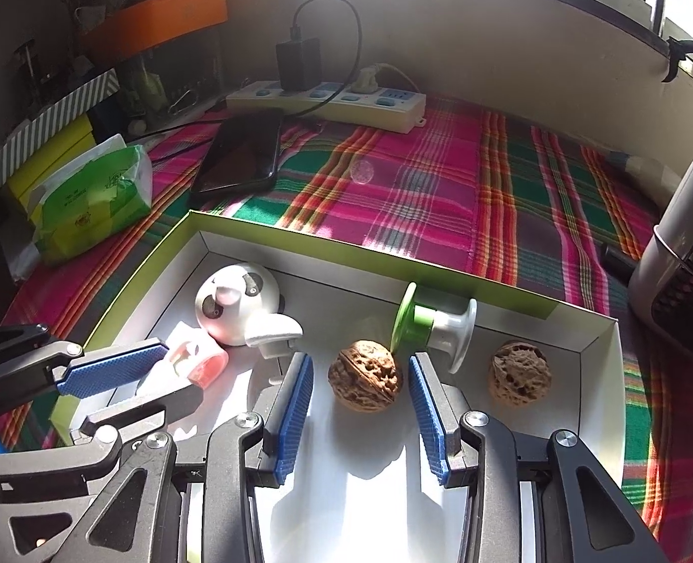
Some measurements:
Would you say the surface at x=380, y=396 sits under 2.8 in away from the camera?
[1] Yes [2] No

[2]

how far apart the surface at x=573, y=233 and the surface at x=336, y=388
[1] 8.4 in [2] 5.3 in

[1]

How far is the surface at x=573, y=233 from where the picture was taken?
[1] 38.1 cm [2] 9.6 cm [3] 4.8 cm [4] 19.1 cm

[4]

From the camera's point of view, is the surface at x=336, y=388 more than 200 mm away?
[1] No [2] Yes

[1]

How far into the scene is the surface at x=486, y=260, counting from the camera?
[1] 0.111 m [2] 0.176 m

[2]

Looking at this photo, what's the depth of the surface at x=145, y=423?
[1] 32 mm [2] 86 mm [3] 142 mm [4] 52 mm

[2]

